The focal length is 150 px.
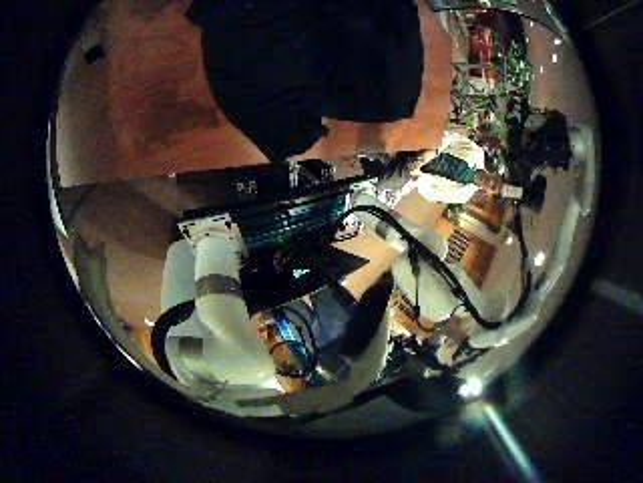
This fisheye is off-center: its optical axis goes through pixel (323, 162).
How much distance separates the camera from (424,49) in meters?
0.385

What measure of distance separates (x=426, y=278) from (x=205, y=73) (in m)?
0.535

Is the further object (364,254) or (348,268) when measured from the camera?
(364,254)

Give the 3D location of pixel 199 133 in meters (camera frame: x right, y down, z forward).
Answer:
(-0.188, -0.044, 0.188)

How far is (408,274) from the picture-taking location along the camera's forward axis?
0.867 feet

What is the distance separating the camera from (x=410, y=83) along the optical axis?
0.384 m

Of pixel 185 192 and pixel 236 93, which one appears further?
pixel 185 192

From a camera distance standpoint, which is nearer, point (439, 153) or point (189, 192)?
point (189, 192)

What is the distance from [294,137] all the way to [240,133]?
90mm

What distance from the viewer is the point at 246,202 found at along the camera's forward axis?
0.341 metres

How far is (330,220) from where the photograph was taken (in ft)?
1.586

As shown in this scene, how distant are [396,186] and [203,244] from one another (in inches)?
41.27

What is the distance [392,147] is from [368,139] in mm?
120

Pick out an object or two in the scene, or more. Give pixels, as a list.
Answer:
- garment (302, 71)
- table (141, 101)

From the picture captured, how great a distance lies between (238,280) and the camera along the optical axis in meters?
0.221

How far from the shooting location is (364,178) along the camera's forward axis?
1.686 feet

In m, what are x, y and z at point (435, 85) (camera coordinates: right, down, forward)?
(0.446, -0.310, 0.478)

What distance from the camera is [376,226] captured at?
40.8 centimetres
